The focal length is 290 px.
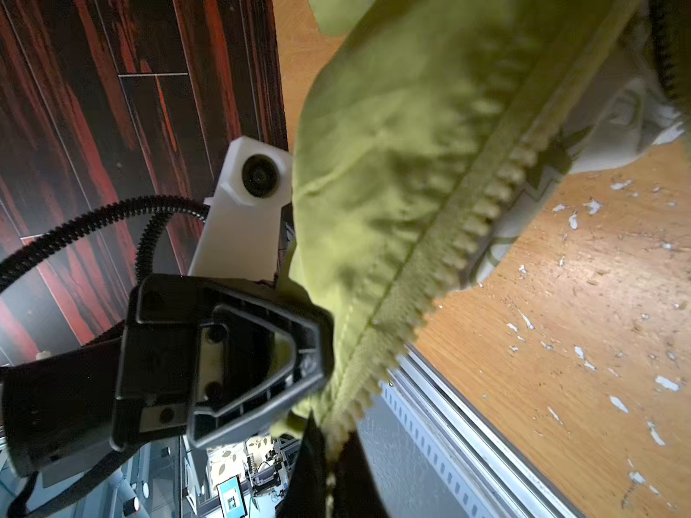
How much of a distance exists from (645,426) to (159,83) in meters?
0.71

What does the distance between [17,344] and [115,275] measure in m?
0.21

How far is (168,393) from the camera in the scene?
122 millimetres

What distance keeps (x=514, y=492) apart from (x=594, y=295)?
0.19 meters

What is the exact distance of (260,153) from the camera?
0.511ft

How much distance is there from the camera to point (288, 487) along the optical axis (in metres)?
0.06

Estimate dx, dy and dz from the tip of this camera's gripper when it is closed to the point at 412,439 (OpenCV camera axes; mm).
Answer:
(95, 176, 301)

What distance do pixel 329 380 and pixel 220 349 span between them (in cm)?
6.2

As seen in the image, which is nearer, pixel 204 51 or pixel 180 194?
pixel 204 51

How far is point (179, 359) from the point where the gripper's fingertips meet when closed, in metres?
0.07

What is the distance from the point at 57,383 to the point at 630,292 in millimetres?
293

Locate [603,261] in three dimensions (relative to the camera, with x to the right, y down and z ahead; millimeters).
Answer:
(142, 1, 170)

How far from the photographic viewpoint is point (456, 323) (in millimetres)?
282

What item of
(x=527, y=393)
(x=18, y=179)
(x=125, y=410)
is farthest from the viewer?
(x=18, y=179)

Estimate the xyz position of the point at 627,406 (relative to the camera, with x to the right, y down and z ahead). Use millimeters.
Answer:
(161, 79, 177)

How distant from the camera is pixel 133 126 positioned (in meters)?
0.50

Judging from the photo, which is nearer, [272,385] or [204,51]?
[272,385]

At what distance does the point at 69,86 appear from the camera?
438 mm

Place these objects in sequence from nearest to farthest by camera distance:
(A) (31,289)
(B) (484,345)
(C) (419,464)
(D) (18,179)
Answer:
(B) (484,345) → (C) (419,464) → (D) (18,179) → (A) (31,289)

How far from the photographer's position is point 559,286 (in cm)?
19.3

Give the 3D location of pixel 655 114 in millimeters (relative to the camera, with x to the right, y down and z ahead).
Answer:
(122, -54, 121)

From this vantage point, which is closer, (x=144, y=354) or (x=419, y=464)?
(x=144, y=354)

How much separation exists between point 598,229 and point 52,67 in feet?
2.30

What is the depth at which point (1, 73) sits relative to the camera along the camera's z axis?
397 millimetres

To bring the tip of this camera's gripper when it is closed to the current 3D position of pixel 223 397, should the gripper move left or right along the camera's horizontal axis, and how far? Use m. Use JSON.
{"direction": "left", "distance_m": 0.041}

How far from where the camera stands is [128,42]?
45.6 cm

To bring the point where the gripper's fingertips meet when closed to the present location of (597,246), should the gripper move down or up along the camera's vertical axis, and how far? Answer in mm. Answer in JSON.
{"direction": "up", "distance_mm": 56}
